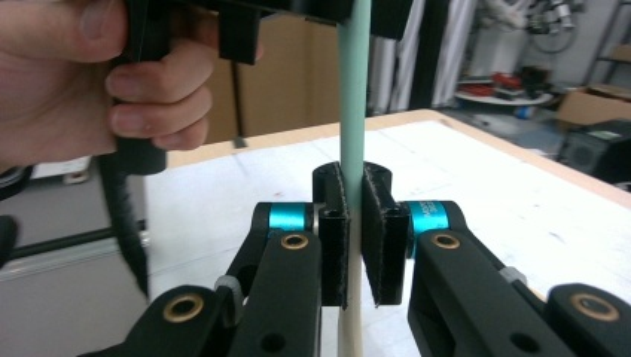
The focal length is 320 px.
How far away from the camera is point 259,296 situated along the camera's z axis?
0.177 ft

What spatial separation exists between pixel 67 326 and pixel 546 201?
1.194 meters

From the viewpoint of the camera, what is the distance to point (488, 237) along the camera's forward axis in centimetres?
32.5

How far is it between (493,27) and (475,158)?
8.809ft

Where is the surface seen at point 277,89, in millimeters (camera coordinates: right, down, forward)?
(-217, -494, 1823)

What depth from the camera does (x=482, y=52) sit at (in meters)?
2.770

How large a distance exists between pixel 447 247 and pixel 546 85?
3.457 m

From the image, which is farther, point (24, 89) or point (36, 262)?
point (36, 262)

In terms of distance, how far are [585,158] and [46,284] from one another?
2.087 m

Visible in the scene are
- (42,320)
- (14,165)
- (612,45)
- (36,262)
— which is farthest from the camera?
(612,45)

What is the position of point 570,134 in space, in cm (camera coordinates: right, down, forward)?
(112.4, -19.0, 141.6)

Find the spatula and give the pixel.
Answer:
[354,112]

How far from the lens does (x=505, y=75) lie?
8.768ft

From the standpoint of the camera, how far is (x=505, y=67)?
2.799m

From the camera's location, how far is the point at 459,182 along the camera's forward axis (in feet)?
1.378

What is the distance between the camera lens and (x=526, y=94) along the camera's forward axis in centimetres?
262.5

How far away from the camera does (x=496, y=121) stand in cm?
249.6

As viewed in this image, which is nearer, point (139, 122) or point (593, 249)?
point (139, 122)
